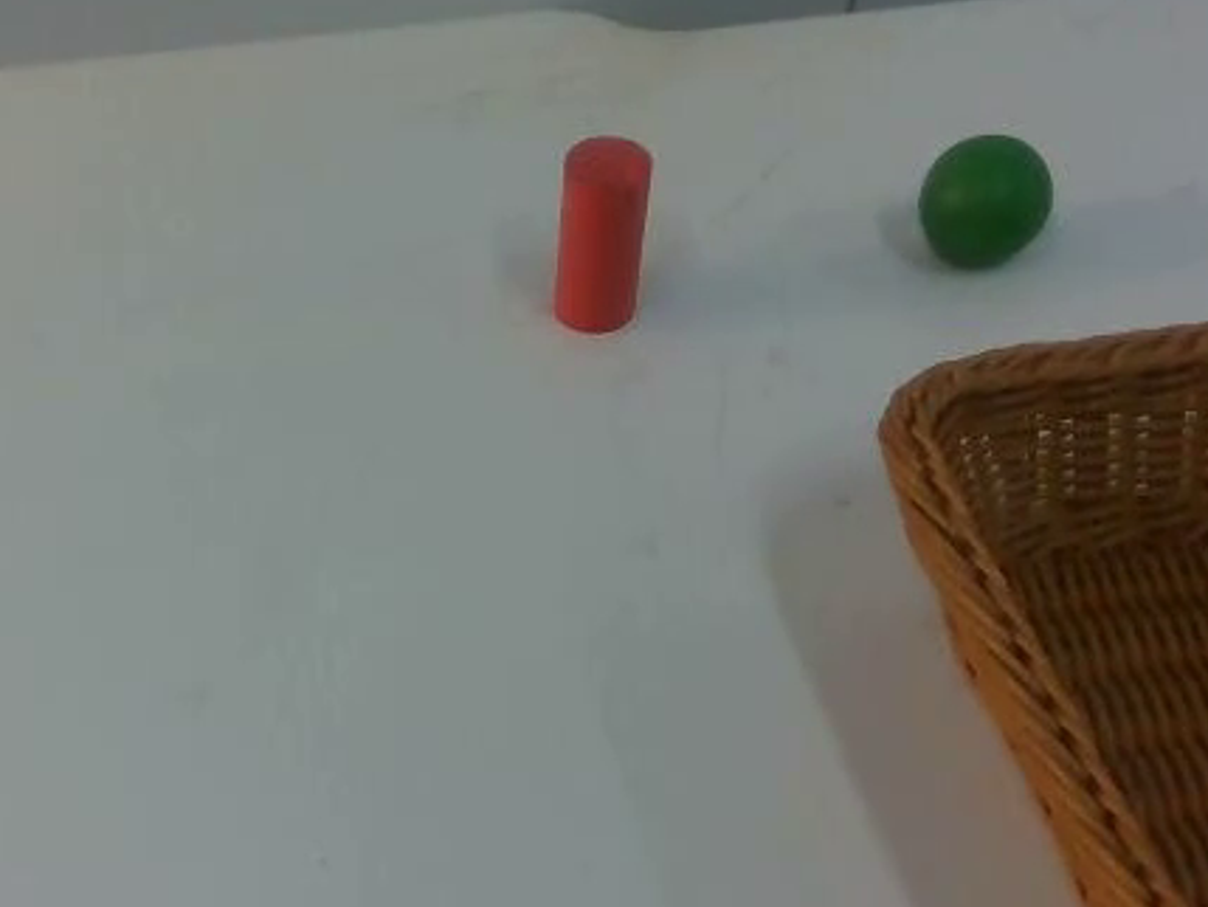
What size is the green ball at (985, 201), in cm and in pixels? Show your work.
True span ≈ 4.5 cm
Opposite edges: (985, 136), (985, 266)
Span in the image = 266 − 136 = 130 px
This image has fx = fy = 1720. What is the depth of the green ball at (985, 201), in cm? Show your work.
Distance from the camera = focal length × true span ÷ span in the image = 1720 × 4.5 ÷ 130 = 59.5 cm
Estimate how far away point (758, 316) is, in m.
0.62
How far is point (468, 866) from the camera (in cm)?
47.7
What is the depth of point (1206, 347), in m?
0.50
